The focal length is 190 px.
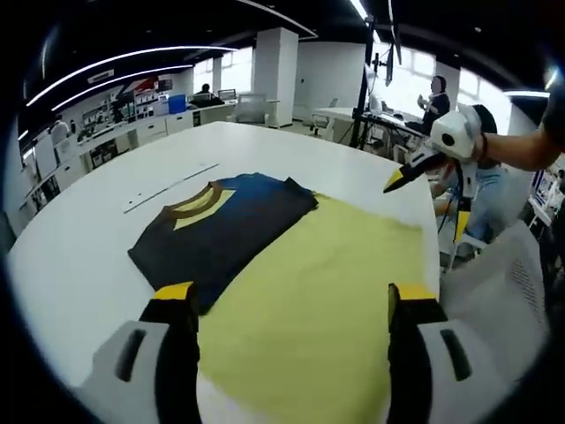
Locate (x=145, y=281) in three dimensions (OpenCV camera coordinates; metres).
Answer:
(-0.196, 0.099, 0.180)

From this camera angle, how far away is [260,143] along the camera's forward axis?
655mm

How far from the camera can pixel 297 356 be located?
137mm

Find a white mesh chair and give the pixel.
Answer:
(503,291)

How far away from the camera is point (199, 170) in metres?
0.451

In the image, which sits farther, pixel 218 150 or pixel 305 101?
pixel 305 101

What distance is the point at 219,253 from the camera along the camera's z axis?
0.235 meters

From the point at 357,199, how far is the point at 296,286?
0.244 metres

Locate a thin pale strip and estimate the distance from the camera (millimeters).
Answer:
[168, 187], 371 millimeters

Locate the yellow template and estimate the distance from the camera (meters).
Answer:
(327, 296), 0.196 meters

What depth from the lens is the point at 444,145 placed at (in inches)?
7.76

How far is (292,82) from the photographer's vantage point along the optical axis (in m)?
4.039

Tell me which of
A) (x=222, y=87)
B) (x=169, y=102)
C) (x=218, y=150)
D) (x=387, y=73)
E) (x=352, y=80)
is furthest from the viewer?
(x=222, y=87)

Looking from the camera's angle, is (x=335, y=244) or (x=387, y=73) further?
(x=387, y=73)

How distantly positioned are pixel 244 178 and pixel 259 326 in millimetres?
316

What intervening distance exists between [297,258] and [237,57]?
21.446 ft

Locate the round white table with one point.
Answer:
(79, 265)

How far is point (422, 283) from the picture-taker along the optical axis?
0.206m

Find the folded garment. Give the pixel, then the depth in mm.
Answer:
[222, 235], 262 mm

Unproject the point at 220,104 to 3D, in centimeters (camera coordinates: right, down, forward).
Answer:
(-106.4, -156.5, 237.4)

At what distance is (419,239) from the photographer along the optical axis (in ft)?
0.922

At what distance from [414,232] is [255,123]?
280.8 cm
